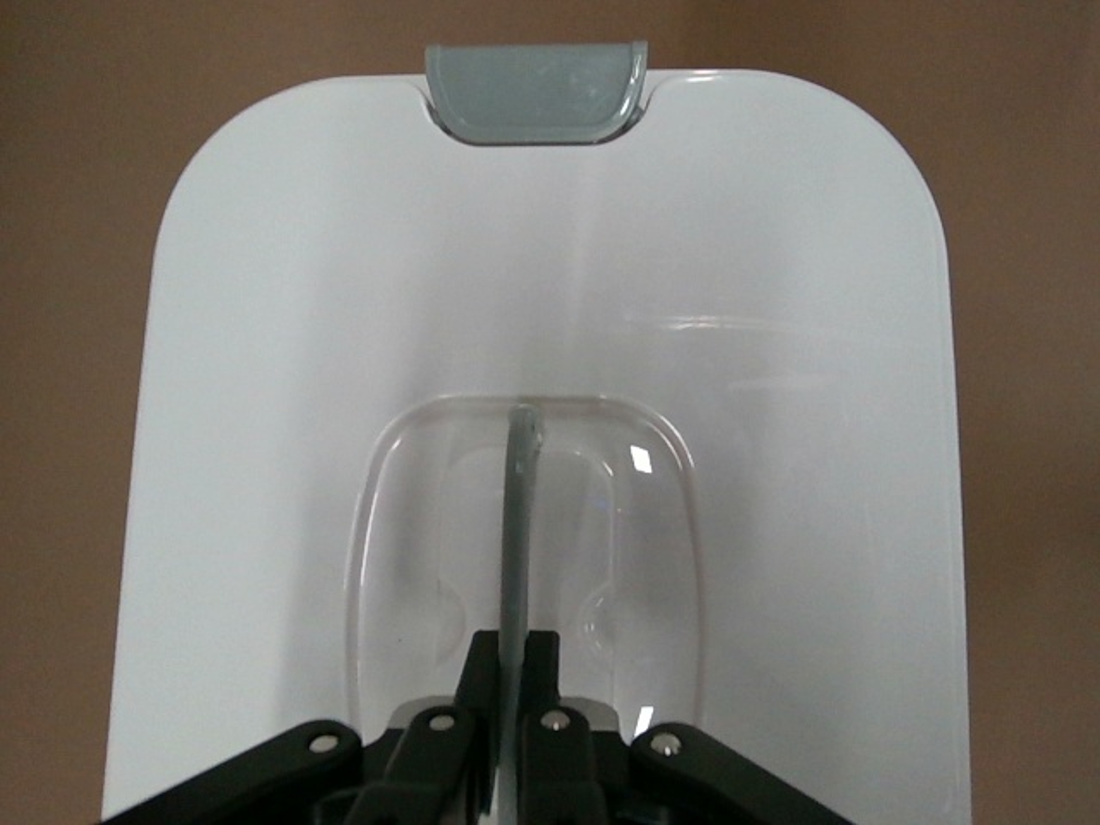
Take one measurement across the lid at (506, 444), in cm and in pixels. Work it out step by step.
Real size ≈ 21.7 cm
Edge pixels: (135, 440), (958, 449)
Size in pixels = √((958 - 135)² + (449 - 440)²) = 823 px
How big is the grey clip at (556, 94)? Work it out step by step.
Real size ≈ 5.8 cm
Edge pixels: (429, 96), (642, 93)
Size in pixels = √((642 - 429)² + (96 - 93)²) = 213 px
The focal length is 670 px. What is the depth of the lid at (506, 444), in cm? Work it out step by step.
Depth = focal length × real size / size in pixels = 670 × 21.7 / 823 = 17.7 cm
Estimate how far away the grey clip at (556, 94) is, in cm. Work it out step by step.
Depth = focal length × real size / size in pixels = 670 × 5.8 / 213 = 18.2 cm
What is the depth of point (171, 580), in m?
0.17
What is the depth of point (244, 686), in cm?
17.4
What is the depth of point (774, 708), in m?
0.17
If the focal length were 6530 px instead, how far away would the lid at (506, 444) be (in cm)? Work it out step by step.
Depth = focal length × real size / size in pixels = 6530 × 21.7 / 823 = 172.2 cm
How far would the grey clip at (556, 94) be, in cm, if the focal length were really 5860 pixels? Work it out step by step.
Depth = focal length × real size / size in pixels = 5860 × 5.8 / 213 = 159.6 cm
